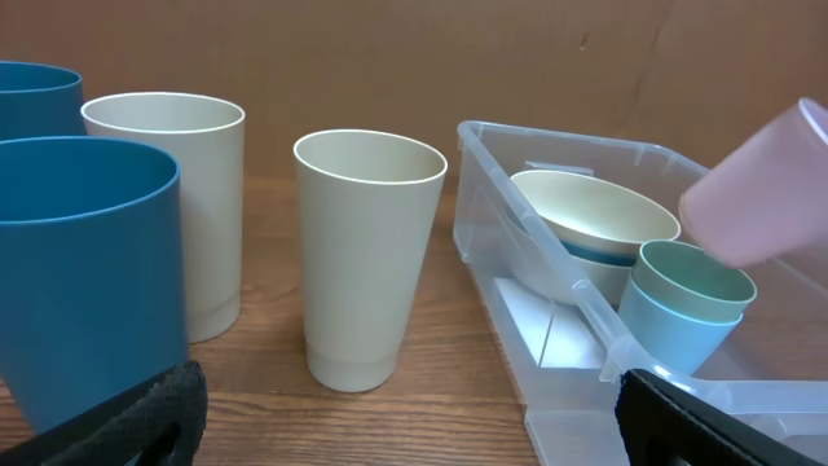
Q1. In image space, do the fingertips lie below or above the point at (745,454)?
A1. above

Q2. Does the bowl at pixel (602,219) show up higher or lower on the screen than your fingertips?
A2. higher

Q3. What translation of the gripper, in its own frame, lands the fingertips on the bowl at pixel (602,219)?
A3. 8.5 inches to the right; 4.9 inches down; 14.6 inches forward

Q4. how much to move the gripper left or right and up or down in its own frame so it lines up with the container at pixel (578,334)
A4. 3.6 inches to the right; 3.2 inches down

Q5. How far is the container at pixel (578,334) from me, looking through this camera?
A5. 9.2 inches

